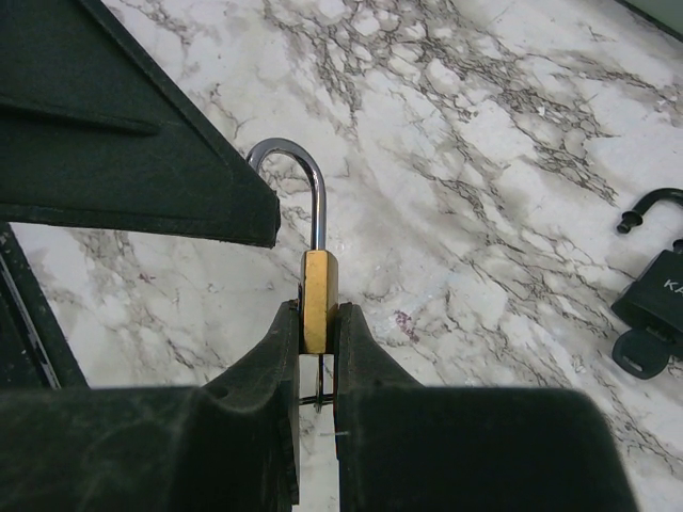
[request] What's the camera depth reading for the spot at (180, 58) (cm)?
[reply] Roughly 40 centimetres.
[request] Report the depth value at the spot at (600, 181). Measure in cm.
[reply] Roughly 30 centimetres.
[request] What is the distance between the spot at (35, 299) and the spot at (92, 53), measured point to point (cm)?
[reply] Roughly 32 centimetres.
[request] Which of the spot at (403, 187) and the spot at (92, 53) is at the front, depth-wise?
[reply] The spot at (92, 53).
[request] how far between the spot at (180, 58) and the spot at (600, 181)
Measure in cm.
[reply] Roughly 38 centimetres.
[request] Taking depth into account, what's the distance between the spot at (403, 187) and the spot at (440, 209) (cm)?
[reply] Roughly 3 centimetres.
